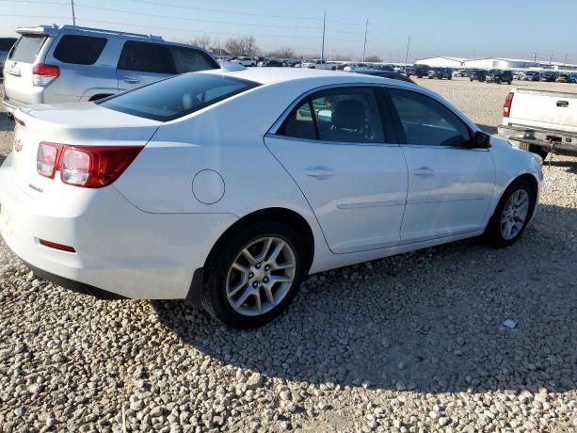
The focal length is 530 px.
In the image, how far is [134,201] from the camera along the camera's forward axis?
8.95ft

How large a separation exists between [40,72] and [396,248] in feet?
20.5

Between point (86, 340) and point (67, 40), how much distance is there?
6.40 meters

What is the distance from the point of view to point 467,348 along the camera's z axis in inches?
133

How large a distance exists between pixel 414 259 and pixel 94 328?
2.77 meters

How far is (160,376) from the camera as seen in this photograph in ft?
9.55

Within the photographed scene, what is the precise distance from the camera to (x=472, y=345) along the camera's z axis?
3414 mm

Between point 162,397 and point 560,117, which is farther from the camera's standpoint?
point 560,117

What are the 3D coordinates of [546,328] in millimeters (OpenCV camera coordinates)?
(1780, 776, 3683)

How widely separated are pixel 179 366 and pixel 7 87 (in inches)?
285

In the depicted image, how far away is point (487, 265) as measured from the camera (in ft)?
15.6

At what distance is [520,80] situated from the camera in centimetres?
6882

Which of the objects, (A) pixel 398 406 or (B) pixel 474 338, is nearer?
(A) pixel 398 406

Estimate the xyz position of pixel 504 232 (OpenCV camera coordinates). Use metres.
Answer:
(2.08, 0.15, 5.15)

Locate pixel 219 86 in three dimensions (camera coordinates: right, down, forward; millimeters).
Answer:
(-457, -868, 3536)

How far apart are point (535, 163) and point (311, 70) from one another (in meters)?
2.69

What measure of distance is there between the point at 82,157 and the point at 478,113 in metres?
19.8

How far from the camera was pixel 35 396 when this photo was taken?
2.68 meters

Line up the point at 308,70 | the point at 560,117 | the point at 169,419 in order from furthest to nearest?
the point at 560,117, the point at 308,70, the point at 169,419

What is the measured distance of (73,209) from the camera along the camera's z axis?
266 cm

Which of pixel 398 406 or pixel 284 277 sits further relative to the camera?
pixel 284 277

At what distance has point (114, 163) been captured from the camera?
2.70 m

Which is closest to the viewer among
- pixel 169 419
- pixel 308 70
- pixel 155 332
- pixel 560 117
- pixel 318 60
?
pixel 169 419
